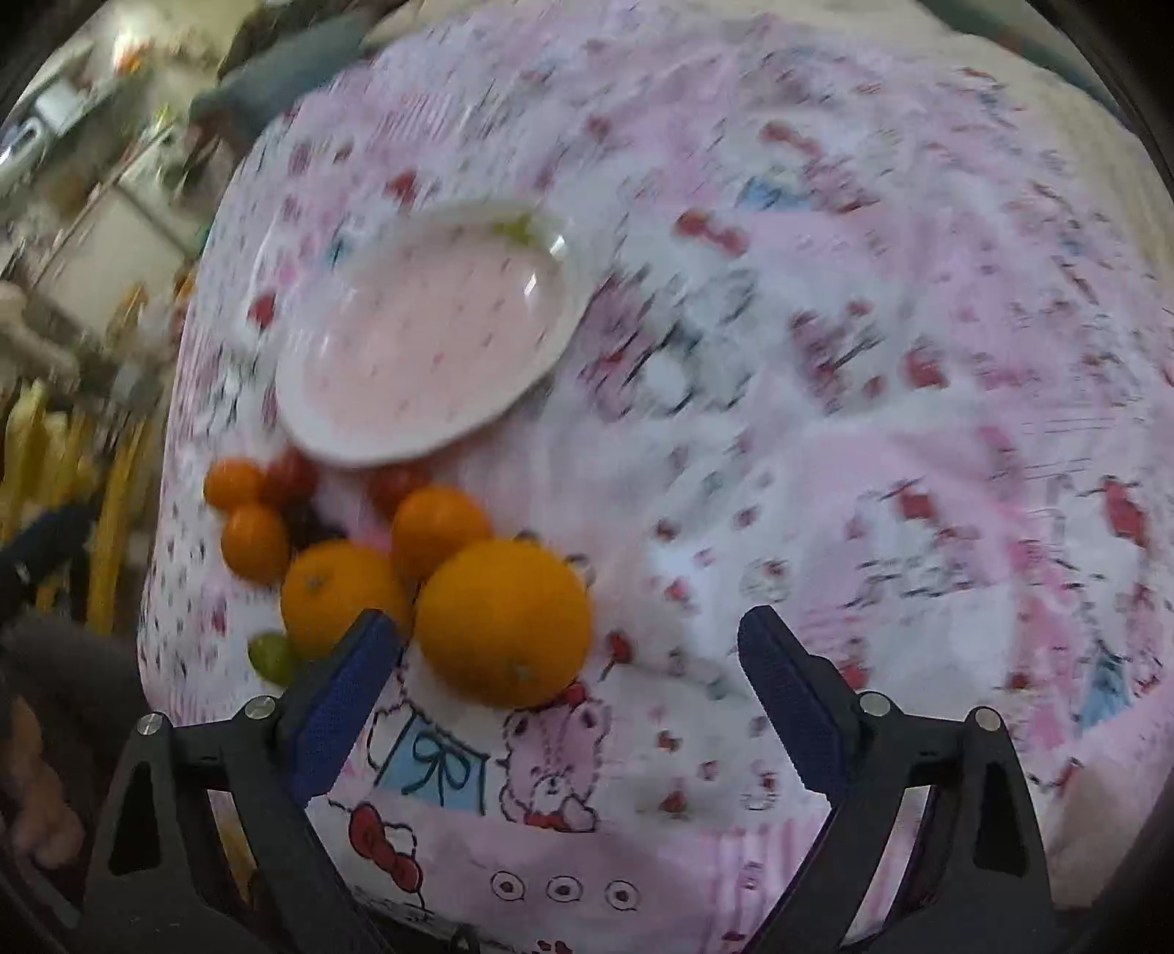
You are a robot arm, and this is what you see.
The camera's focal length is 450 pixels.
1. Is the orange at (503, 617) wider than a width of 10 cm?
no
2. camera-relative depth of the orange at (503, 617) versus the plate at (417, 343): farther or closer?
closer
3. Regarding the picture, is the orange at (503, 617) down or up from the plate at (417, 343)?
down
